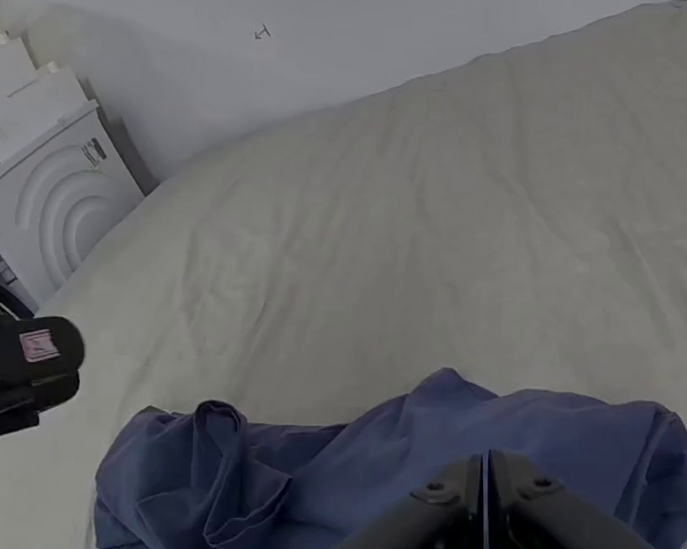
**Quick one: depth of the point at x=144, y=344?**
60.4 centimetres from the camera.

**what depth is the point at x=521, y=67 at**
Approximately 80.9 centimetres.

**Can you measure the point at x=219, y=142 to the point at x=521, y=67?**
They're about 100.4 centimetres apart.

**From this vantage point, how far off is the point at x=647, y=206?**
The point at x=647, y=206 sits about 35.4 centimetres away.

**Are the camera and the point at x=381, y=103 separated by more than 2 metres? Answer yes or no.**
no

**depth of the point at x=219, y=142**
The camera is 149.1 centimetres from the point at x=219, y=142.

